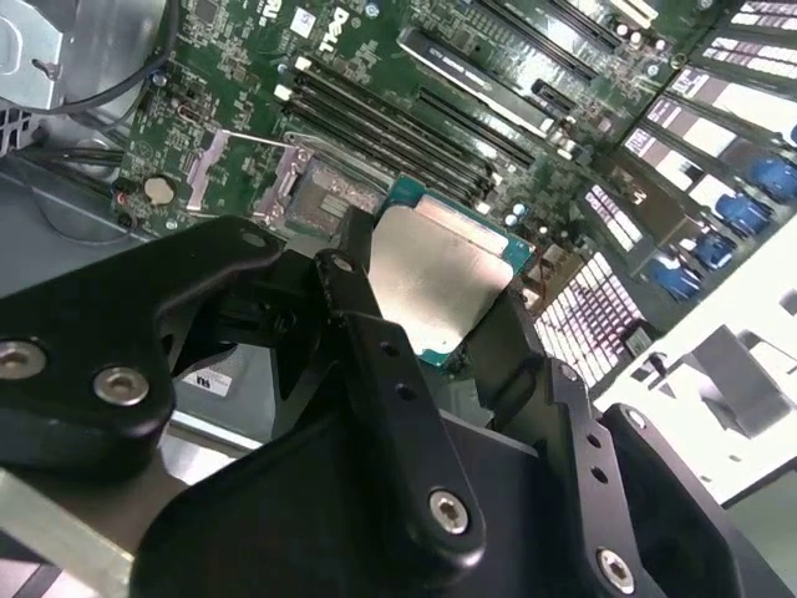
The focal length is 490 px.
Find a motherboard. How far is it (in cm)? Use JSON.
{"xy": [287, 115], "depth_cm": 32.1}
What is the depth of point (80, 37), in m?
0.310
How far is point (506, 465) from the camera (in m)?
0.085
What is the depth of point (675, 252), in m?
0.246
